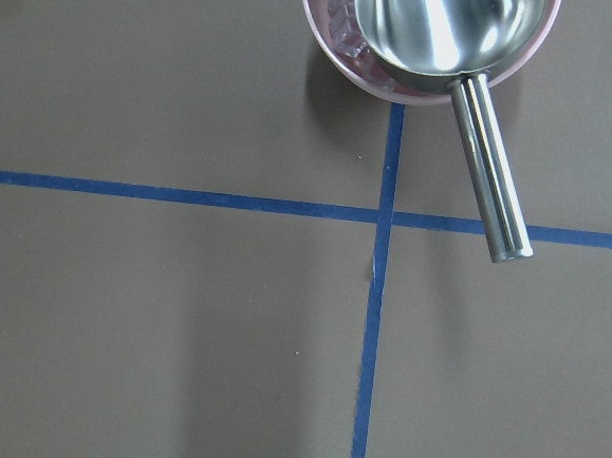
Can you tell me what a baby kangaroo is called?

A joey

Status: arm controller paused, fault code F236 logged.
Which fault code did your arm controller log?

F236

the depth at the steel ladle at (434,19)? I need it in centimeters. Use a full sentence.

The camera is separated from the steel ladle at (434,19) by 26.7 centimetres.

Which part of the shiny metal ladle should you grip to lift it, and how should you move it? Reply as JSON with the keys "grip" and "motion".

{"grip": "handle", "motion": "lift slowly and keep it level"}

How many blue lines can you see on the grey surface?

Two blue lines

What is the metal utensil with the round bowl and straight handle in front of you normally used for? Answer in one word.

Scooping

